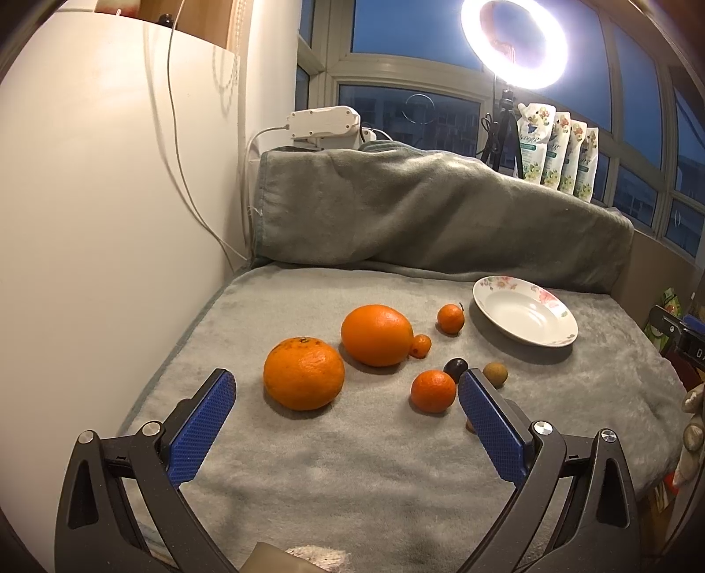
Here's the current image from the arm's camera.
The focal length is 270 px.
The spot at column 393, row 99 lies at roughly 0.936 m from the camera.
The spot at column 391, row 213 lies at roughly 0.403 m from the camera.
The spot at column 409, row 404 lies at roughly 0.229 m from the camera.
